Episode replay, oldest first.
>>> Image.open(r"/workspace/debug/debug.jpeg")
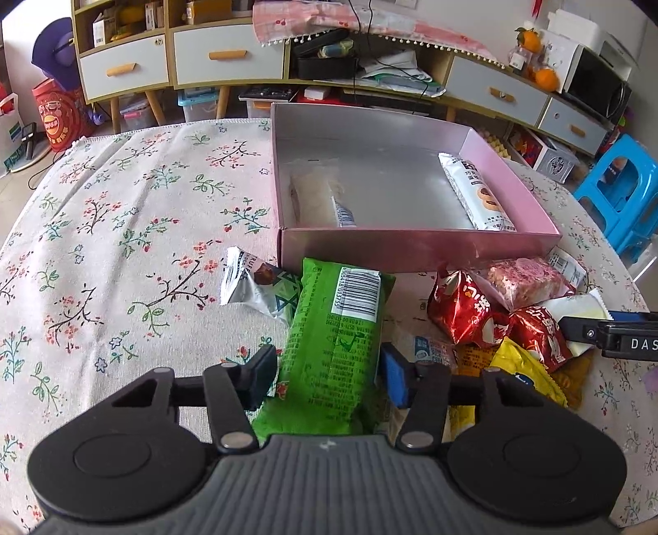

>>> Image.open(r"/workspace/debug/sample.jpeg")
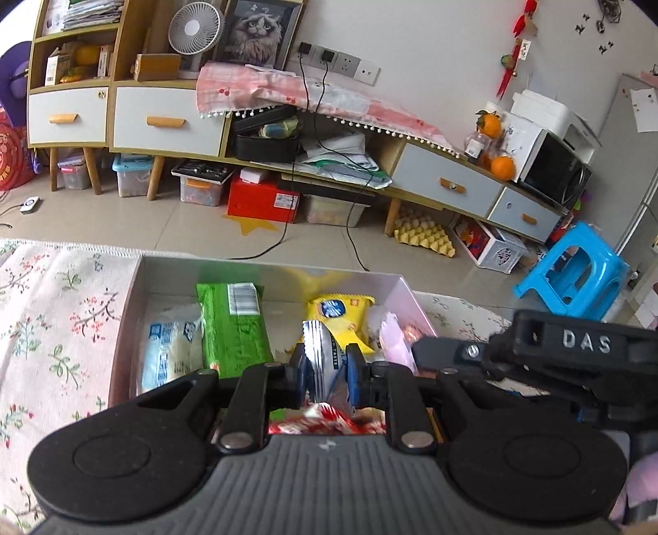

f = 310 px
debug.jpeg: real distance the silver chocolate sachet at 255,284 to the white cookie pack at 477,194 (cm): 21.7
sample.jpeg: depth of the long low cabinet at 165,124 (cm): 69.8
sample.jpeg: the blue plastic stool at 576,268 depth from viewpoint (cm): 111.9
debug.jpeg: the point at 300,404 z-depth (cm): 11.4
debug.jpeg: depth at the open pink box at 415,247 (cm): 19.7
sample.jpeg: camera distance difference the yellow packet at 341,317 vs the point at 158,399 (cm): 16.8
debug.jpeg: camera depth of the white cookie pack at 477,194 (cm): 25.6
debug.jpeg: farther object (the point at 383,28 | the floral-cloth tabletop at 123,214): point at 383,28
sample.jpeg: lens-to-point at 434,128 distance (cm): 90.7
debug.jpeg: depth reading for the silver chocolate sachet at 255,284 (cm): 17.7
